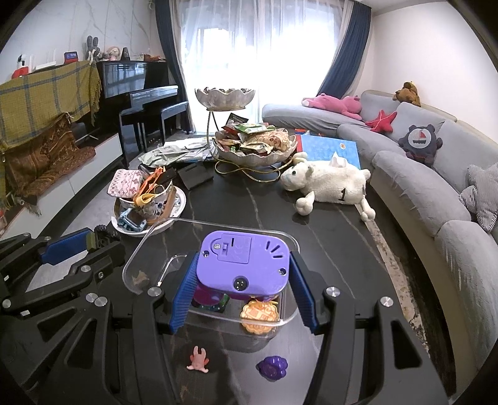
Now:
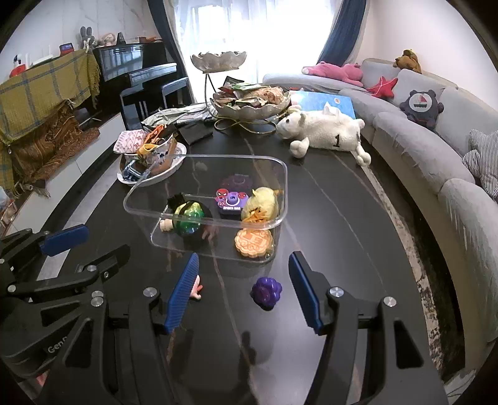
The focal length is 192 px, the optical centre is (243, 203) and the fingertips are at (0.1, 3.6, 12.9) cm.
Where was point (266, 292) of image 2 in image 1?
[273, 370]
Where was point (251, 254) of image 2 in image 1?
[258, 332]
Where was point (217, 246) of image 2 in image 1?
[222, 323]
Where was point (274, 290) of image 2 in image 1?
[280, 369]
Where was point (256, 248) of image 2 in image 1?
[263, 326]
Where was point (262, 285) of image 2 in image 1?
[269, 364]
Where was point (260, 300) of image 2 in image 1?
[266, 374]
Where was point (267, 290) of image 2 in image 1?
[274, 368]
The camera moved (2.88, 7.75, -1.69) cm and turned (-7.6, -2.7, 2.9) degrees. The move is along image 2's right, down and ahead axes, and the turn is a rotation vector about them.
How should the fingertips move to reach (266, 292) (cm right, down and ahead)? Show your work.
Same point in image 1: (273, 370)
Lens distortion: too large to triangulate
Estimated depth ≈ 21.3 cm
Right of the camera ≈ 2.8 cm
Down from the camera ≈ 10.9 cm
From the fingertips = (right, down, depth) − fingertips = (2.8, 10.9, 21.3) − (0.1, 3.6, 12.9) = (2.7, 7.3, 8.4) cm
Would the fingertips close on that exact spot? no
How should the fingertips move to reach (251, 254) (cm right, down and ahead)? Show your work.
Same point in image 1: (258, 332)
Lens distortion: too large to triangulate
Estimated depth ≈ 26.5 cm
Right of the camera ≈ 1.1 cm
Down from the camera ≈ 7.3 cm
From the fingertips = (right, down, depth) − fingertips = (1.1, 7.3, 26.5) − (0.1, 3.6, 12.9) = (1.0, 3.7, 13.6) cm
Would the fingertips close on that exact spot? no
